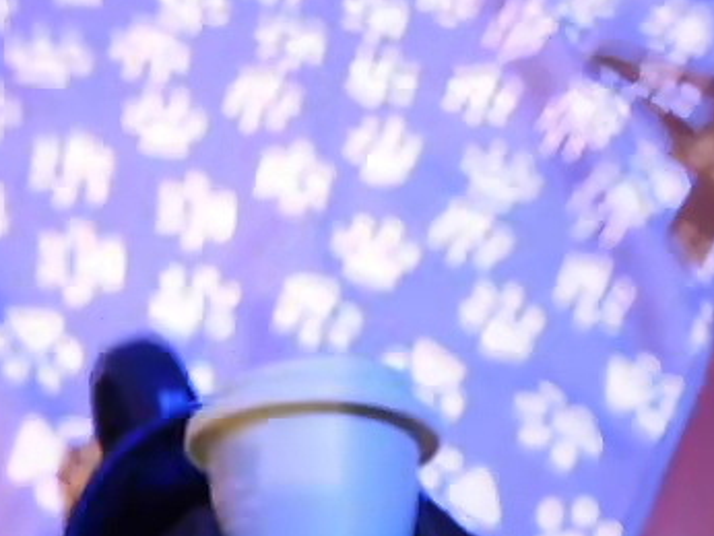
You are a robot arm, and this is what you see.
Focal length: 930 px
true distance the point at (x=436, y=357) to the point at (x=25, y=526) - 6.0 in
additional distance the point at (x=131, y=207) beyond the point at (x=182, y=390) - 5.1 in
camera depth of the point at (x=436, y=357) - 13.3 in
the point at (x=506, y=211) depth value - 15.2 in
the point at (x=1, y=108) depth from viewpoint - 13.9 in
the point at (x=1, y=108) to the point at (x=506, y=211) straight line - 8.0 in
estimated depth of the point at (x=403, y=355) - 13.1 in
